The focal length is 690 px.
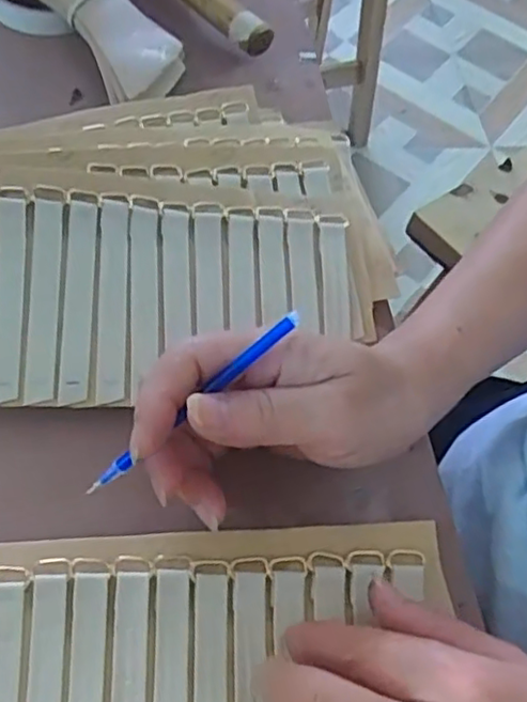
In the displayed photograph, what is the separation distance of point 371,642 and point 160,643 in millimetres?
83

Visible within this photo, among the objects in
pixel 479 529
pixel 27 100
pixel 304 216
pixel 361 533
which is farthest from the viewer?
pixel 27 100

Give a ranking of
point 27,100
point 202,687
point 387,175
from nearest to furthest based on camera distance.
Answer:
point 202,687 → point 27,100 → point 387,175

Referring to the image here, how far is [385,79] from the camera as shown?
1.454 meters

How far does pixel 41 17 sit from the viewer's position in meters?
0.452

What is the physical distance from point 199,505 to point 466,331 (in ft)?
0.455

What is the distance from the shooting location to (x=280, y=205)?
367 mm

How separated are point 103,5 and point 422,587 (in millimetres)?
382

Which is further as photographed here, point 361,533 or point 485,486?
point 485,486

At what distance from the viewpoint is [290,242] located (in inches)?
14.22

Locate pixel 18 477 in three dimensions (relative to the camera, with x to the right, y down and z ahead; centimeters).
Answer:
(-11.0, 5.6, 30.0)

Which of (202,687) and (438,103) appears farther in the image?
(438,103)

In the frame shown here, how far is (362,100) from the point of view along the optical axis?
1.379 meters

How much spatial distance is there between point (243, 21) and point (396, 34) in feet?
4.152

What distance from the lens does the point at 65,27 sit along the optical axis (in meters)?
0.451

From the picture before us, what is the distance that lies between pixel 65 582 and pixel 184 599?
48 mm

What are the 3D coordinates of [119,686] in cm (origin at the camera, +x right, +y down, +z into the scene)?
(-5.5, 12.8, 25.3)

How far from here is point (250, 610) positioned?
0.906ft

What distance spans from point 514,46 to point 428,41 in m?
0.193

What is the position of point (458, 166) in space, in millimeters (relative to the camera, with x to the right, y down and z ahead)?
(388, -368, 1445)

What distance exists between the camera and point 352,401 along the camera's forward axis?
25.6 centimetres

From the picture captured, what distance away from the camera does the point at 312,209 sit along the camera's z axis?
37.0cm

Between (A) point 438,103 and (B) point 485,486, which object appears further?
(A) point 438,103
